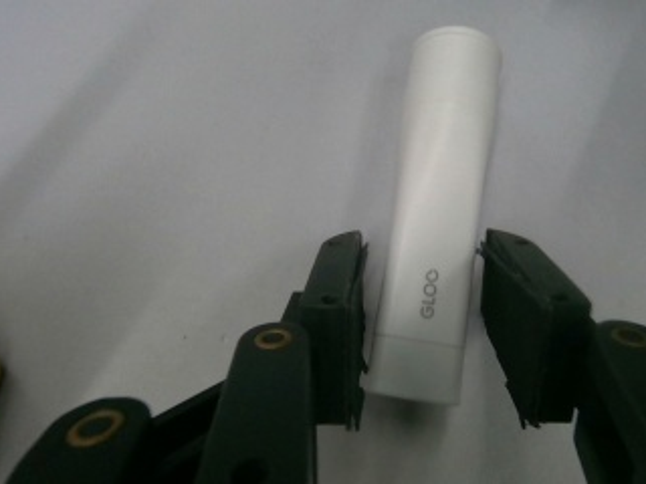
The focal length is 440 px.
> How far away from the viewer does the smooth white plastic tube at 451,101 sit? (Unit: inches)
Its depth is about 4.1 in.
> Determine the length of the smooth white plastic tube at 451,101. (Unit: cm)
Estimated 8.8 cm.
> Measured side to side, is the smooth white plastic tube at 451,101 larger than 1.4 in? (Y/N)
N
